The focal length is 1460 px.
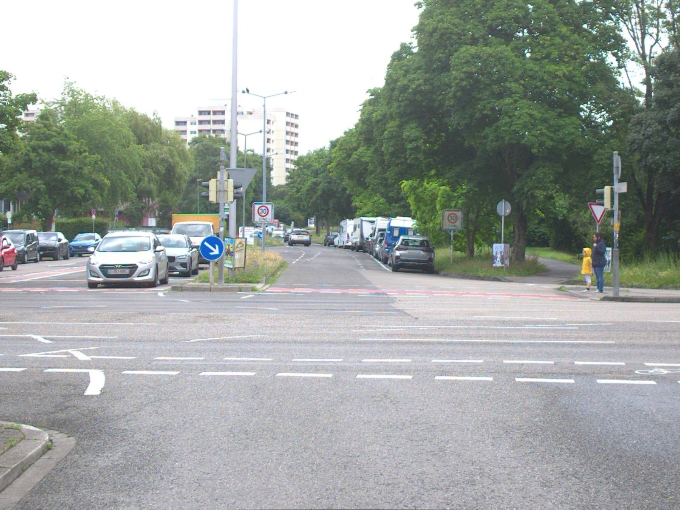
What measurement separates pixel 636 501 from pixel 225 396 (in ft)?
15.0

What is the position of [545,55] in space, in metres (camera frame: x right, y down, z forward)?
(9.34, -9.01, 66.11)

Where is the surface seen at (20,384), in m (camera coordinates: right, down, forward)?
(-2.69, 1.08, 12.25)

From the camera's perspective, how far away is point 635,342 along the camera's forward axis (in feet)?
59.2

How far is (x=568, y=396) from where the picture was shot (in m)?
11.7

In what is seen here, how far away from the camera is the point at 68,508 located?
7451 mm

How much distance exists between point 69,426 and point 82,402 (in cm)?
105

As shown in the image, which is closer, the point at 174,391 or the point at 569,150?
the point at 174,391

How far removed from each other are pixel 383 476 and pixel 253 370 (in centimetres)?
531

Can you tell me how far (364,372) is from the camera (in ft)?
44.6

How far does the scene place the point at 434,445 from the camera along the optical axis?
9376 mm

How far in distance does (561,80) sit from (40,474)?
48940 mm

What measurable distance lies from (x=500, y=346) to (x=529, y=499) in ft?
32.2

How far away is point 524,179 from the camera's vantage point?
59321 millimetres

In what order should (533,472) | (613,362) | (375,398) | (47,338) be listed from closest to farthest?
(533,472), (375,398), (613,362), (47,338)

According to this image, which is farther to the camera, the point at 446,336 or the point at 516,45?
the point at 516,45

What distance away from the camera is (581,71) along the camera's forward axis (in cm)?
5459

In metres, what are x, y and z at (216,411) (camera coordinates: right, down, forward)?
(-0.91, 1.15, 10.78)

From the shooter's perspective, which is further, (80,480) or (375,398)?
(375,398)

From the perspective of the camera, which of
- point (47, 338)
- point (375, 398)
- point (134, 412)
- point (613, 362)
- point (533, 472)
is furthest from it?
point (47, 338)

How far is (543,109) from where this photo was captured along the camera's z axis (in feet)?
178

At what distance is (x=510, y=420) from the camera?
10421mm

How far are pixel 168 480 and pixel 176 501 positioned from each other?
63 cm
